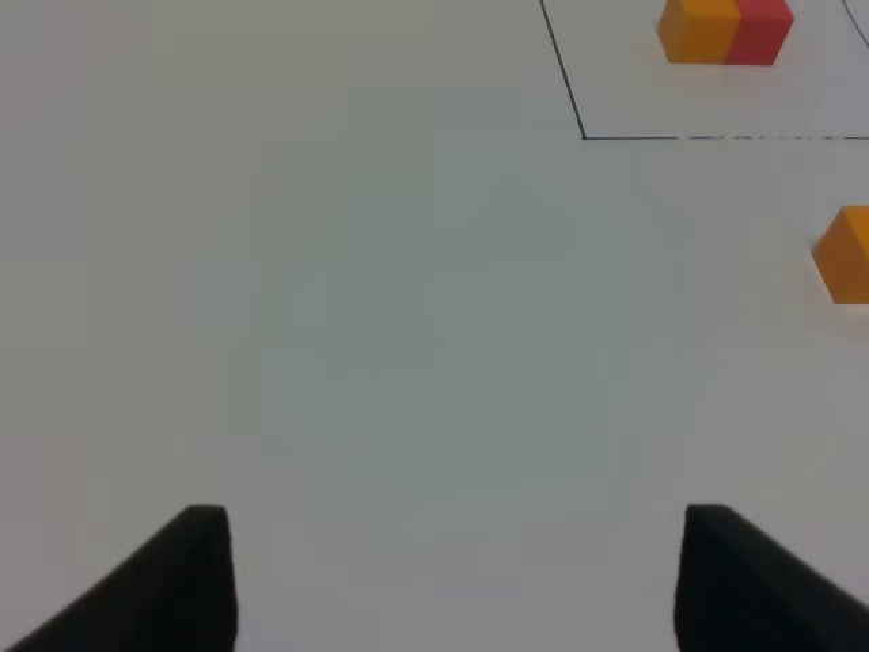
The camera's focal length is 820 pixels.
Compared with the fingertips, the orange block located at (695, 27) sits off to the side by 5.7 in to the right.
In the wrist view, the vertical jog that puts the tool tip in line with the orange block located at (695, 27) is 1.9 in up.
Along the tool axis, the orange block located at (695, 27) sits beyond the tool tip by 16.0 in.
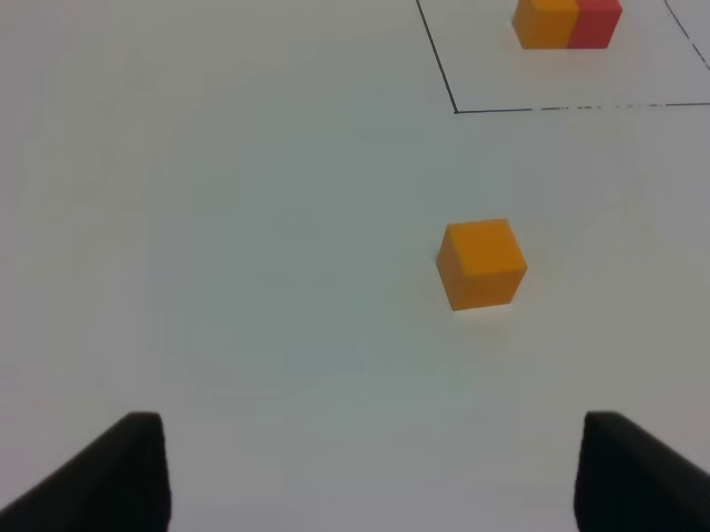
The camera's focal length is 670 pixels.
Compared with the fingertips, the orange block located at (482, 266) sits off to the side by 2.5 in to the right.
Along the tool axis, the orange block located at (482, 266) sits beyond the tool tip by 9.0 in.
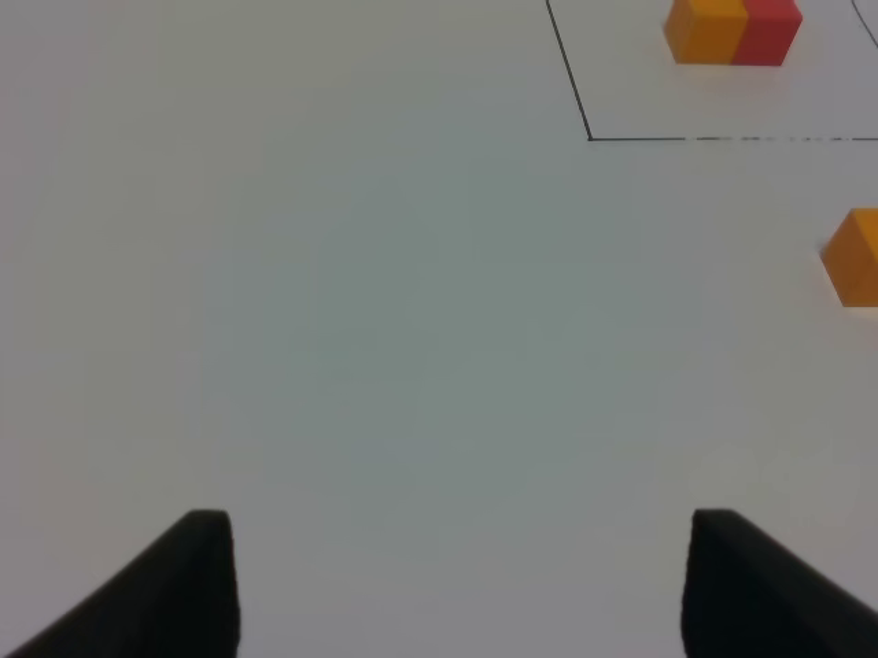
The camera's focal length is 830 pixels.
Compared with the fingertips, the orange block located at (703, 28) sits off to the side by 5.8 in to the right.
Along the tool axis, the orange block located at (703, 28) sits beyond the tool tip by 16.1 in.
